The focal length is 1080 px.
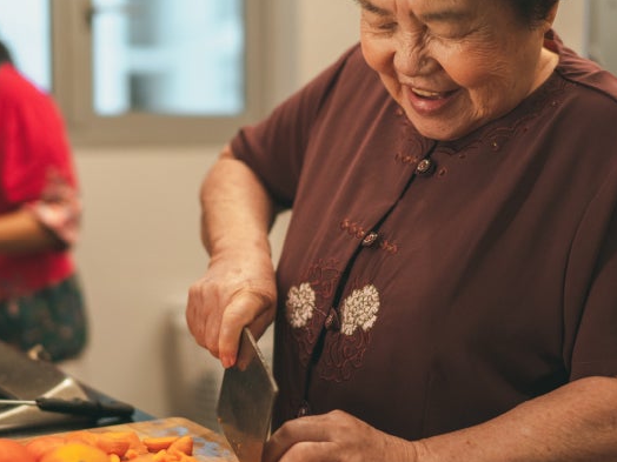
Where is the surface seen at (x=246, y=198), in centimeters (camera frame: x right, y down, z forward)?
(-8, -5, 148)

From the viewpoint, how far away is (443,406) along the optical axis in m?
1.13

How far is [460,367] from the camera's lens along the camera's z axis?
1.11 m

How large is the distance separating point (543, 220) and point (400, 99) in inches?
8.2

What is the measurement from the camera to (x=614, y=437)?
1.03 meters

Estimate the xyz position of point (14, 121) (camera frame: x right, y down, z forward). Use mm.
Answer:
(-650, -242, 2368)

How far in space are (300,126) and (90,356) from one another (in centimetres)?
204

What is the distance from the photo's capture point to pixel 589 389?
104 centimetres

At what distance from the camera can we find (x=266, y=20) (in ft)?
12.0

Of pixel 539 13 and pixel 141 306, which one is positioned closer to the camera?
pixel 539 13

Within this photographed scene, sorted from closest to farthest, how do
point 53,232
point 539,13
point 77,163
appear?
point 539,13 → point 53,232 → point 77,163

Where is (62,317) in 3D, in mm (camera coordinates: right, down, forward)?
(-567, 201, 2482)

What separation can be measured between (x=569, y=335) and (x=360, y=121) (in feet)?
1.37

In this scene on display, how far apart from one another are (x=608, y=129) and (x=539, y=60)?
13 centimetres

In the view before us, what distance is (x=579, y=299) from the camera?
3.49 ft

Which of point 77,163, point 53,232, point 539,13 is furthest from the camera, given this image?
point 77,163

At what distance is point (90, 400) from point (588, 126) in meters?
0.68

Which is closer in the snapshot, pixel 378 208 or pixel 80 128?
pixel 378 208

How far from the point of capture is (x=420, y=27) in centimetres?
109

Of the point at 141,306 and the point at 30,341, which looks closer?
the point at 30,341

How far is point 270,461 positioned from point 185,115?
2.61m

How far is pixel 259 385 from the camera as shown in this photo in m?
1.07

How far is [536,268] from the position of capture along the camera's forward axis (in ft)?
3.59
